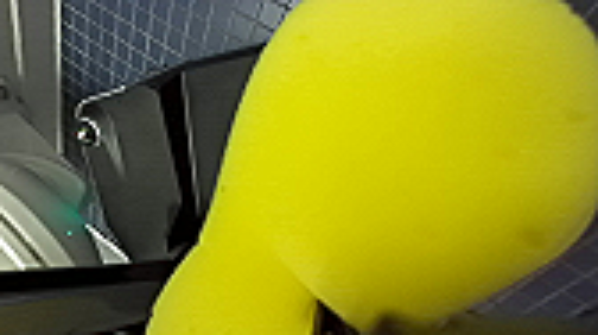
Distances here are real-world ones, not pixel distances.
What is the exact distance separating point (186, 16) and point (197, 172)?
39.0 centimetres

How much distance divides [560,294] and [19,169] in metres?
0.939

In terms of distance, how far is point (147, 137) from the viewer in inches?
19.38

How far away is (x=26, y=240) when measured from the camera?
542 mm

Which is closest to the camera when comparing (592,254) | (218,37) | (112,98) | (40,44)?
(592,254)

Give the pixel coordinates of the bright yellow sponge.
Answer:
(400, 162)

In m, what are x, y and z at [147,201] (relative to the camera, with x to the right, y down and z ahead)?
(-0.248, 0.054, 0.538)

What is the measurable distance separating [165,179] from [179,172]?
0.029 m

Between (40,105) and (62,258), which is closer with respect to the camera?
(62,258)

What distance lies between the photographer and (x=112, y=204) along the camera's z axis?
594 millimetres

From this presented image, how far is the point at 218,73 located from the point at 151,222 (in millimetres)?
293

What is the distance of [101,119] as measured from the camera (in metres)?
0.523

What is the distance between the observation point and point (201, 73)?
0.468 m

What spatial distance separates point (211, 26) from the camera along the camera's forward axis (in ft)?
2.178

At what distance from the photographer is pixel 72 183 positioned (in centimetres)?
76.5

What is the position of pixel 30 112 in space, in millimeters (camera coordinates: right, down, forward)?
(-785, -175, 930)

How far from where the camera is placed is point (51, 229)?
0.563 meters

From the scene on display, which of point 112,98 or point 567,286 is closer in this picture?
point 567,286
